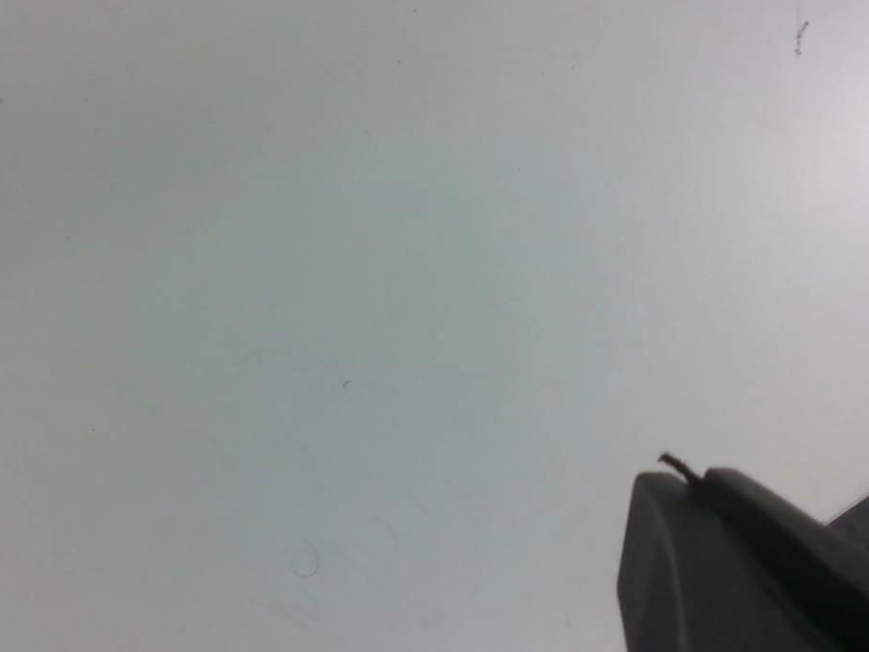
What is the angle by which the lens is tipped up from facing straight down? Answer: 17°
